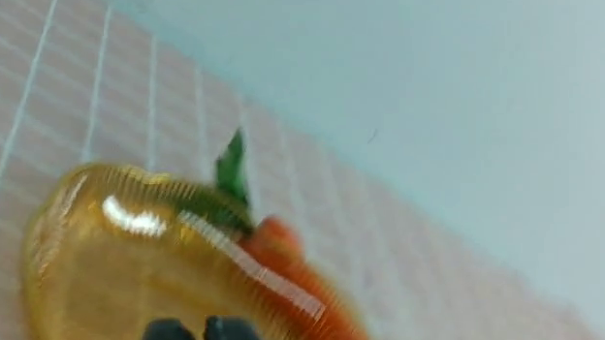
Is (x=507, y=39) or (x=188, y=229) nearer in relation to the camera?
(x=188, y=229)

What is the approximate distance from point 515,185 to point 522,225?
0.164 feet

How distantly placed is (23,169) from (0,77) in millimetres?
99

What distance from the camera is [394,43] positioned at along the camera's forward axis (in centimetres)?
78.9

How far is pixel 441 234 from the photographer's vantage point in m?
0.910

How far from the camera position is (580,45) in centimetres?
81.3

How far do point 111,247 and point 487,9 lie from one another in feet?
1.494

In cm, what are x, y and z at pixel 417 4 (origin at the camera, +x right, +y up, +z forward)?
(9.7, 14.3, 77.2)

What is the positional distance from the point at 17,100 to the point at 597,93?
531 millimetres

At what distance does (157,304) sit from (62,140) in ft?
0.529

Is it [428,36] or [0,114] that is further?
[428,36]

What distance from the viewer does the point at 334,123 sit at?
824 millimetres

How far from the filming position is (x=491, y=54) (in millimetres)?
806

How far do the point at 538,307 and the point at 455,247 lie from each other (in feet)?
0.417

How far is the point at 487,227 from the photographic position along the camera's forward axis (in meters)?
0.908

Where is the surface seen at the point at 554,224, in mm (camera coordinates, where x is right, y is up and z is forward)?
(247, -54, 915)

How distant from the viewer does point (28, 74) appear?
1.988 ft

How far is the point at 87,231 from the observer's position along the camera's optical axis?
44.3cm

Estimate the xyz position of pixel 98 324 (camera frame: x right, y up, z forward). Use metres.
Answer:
(-0.101, -0.077, 0.427)

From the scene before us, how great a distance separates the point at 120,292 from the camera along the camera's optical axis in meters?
0.447
